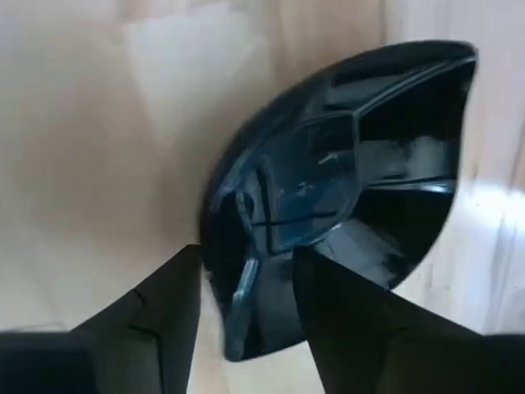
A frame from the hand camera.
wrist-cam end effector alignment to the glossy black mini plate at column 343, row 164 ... Right: 28 millimetres, up: 29 millimetres.
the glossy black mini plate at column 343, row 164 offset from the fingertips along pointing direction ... 7 millimetres.
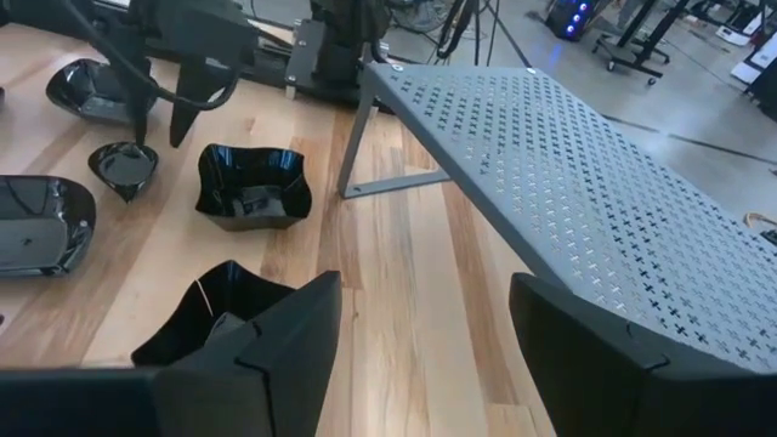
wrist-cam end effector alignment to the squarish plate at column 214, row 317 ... Left: 133 millimetres, down: 101 millimetres.
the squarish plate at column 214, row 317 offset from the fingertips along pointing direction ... 135 millimetres.
